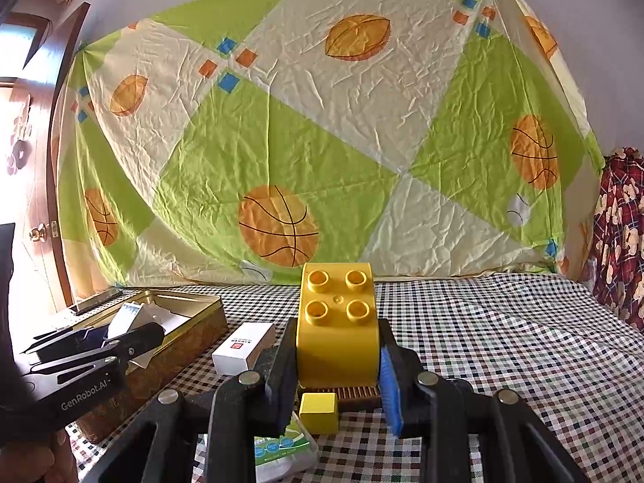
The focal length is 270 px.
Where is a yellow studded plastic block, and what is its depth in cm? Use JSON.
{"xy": [338, 331], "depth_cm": 10.0}
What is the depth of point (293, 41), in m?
0.418
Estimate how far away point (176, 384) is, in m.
0.246
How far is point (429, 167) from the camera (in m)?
0.461
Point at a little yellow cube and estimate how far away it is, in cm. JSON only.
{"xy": [319, 407], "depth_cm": 19.0}
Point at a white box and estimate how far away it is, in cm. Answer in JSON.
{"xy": [235, 357], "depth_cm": 23.3}
